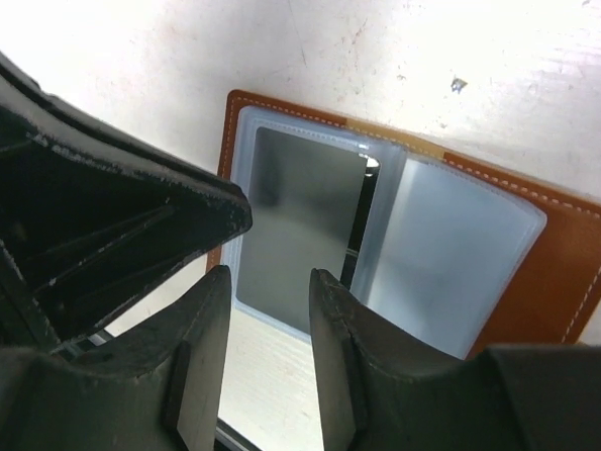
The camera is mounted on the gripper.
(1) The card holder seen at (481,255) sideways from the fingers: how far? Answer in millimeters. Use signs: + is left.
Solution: -75
